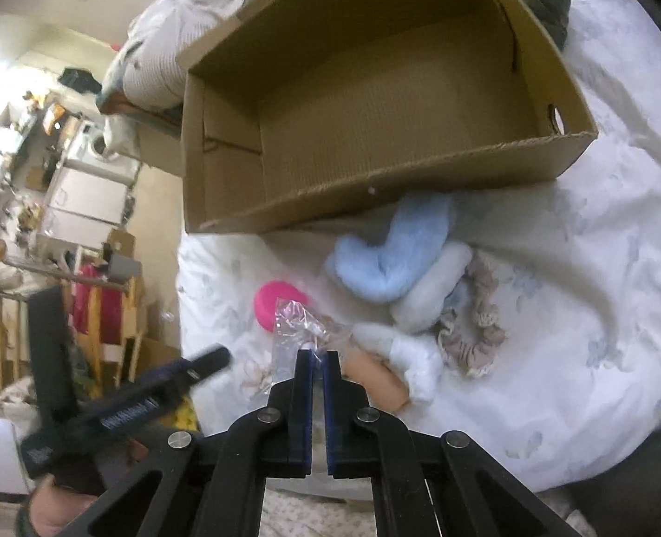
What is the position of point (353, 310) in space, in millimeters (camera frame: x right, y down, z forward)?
(18, 32, 219)

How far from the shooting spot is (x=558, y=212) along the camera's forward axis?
0.132 m

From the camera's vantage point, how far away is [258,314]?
0.225 meters

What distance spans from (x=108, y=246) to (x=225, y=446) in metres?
2.065

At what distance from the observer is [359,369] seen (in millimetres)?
194

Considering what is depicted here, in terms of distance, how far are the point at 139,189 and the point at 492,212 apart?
2.761 meters

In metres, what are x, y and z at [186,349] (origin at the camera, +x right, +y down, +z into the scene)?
(-0.183, 0.101, 0.322)

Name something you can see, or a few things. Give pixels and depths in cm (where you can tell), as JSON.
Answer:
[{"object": "peach-coloured soft tube", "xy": [377, 381], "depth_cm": 18.5}, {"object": "beige lace scrunchie", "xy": [473, 337]}, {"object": "white floral duvet", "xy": [574, 300]}, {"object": "cardboard box", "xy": [366, 104], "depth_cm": 23.1}, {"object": "white plush", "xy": [431, 300], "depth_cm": 14.8}, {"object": "light blue plush", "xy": [389, 257], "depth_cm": 15.8}]

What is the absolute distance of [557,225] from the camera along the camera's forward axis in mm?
132

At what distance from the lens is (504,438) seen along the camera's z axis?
0.135 m

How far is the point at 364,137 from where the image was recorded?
23.4 cm

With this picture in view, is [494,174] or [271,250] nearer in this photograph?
[494,174]

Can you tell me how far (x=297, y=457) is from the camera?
63 mm

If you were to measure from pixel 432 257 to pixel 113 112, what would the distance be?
66.6cm

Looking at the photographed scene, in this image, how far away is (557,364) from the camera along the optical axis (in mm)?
130

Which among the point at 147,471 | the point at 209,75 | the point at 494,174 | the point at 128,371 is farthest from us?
the point at 128,371

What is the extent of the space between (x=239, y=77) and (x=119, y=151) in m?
0.762

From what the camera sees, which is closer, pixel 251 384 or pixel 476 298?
pixel 476 298
